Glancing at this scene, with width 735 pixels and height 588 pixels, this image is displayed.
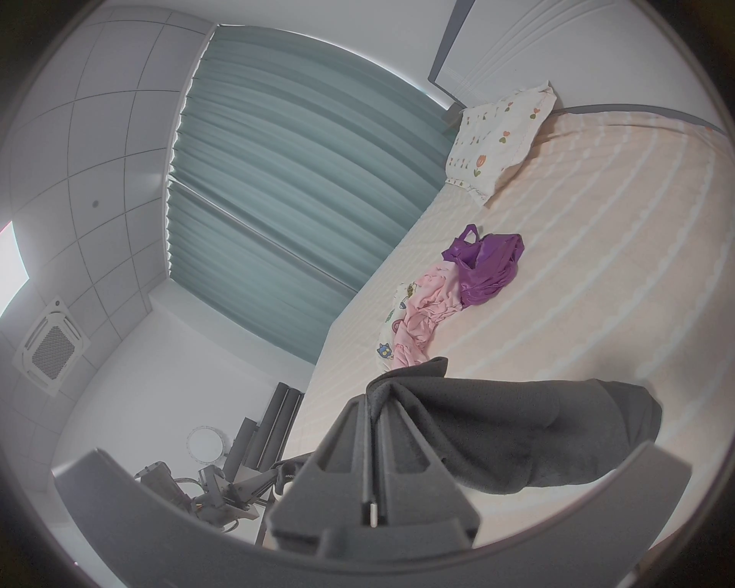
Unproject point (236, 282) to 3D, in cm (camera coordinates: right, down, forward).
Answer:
(-159.6, -15.0, 214.3)

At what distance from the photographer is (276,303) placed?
2.276 m

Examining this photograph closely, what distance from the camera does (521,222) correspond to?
36.9cm

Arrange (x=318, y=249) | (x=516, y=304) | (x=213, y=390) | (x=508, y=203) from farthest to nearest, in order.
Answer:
1. (x=213, y=390)
2. (x=318, y=249)
3. (x=508, y=203)
4. (x=516, y=304)

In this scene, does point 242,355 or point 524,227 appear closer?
point 524,227

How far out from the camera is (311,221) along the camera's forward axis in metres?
1.630

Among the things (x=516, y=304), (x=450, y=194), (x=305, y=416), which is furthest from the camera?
(x=305, y=416)

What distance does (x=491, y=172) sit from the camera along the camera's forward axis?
0.477 metres

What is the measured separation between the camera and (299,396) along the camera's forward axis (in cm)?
251.2

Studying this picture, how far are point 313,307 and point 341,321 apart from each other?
0.790 meters

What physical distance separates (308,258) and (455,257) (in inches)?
63.82

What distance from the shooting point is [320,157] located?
1306 millimetres

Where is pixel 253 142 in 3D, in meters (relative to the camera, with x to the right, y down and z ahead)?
(-0.939, -1.255, 1.235)

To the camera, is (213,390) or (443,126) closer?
(443,126)

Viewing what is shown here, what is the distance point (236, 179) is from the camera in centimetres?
142.8

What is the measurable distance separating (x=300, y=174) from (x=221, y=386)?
106.54 inches

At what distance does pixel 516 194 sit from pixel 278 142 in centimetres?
166.5

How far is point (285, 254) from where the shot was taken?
6.077ft

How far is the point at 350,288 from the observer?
6.567ft

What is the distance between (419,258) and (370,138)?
1.066 m

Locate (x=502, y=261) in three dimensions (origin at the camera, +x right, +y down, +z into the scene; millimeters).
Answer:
(266, -66, 341)

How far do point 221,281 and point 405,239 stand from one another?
232.3cm

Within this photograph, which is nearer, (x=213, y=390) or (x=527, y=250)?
(x=527, y=250)
